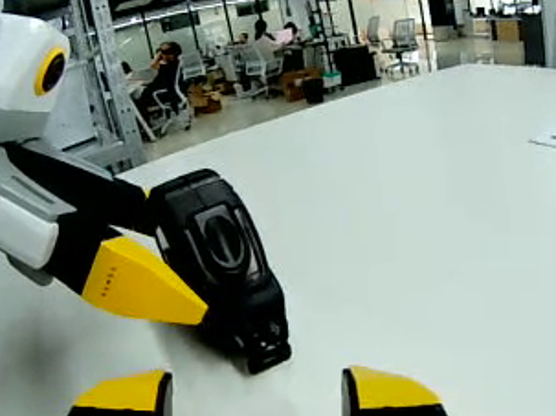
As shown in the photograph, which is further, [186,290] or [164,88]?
[164,88]

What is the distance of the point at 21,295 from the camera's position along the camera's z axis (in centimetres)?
28.4

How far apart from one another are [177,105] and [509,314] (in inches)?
180.49

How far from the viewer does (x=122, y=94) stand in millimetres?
953

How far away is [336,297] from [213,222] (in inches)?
3.52

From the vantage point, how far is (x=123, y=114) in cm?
96.7

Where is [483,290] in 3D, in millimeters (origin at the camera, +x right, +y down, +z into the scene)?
(118, 48, 199)

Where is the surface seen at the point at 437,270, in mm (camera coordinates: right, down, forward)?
(99, 39, 226)

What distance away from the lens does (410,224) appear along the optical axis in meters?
0.281

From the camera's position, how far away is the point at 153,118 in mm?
4272

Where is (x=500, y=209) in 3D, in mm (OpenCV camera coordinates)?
(173, 3, 268)

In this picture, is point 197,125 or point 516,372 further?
point 197,125

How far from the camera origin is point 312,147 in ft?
1.635

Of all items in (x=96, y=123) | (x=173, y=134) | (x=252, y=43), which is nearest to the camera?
(x=96, y=123)

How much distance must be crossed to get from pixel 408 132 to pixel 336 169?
0.141 meters

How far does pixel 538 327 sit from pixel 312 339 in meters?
0.121

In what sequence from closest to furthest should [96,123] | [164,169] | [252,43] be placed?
1. [164,169]
2. [96,123]
3. [252,43]

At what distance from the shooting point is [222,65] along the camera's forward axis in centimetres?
519.2

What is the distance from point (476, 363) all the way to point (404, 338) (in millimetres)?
41

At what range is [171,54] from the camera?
14.968 ft

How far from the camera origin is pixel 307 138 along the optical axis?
0.547 m

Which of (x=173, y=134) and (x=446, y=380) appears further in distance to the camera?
(x=173, y=134)

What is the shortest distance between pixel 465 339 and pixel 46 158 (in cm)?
25.0
